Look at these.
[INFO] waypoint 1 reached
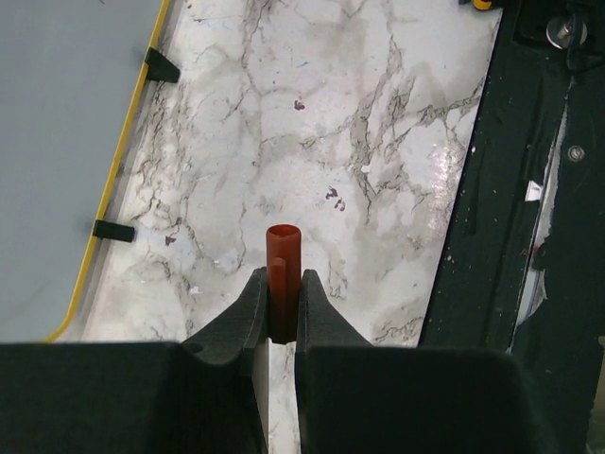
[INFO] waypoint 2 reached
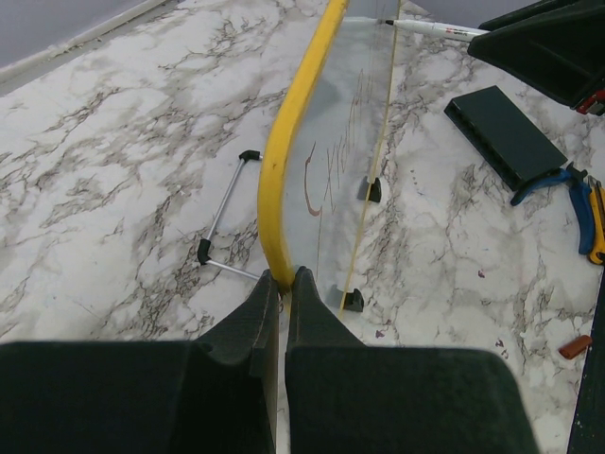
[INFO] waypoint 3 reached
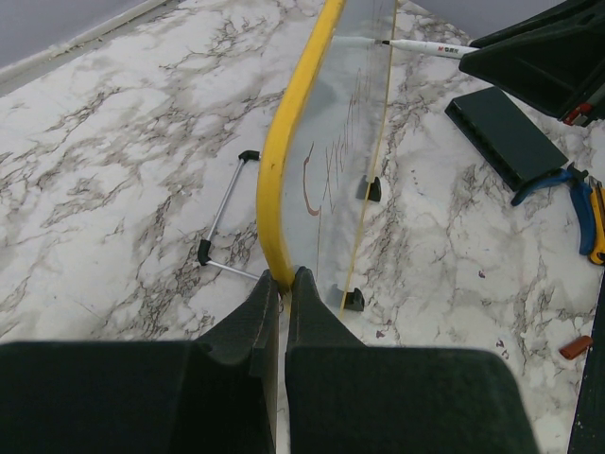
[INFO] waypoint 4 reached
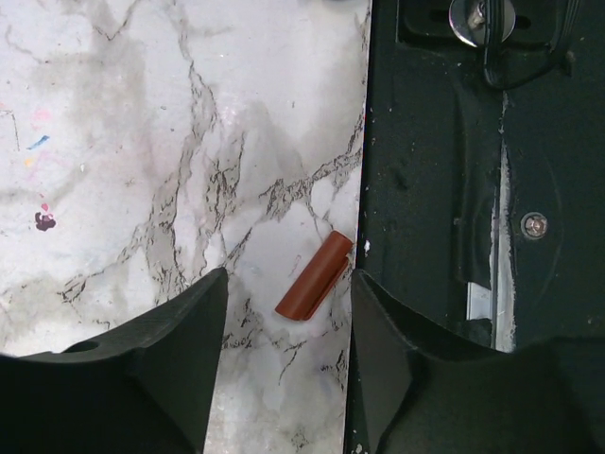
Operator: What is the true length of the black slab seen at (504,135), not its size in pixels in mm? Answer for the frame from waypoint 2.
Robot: approximately 158 mm
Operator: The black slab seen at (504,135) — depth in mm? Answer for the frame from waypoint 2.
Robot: approximately 519 mm
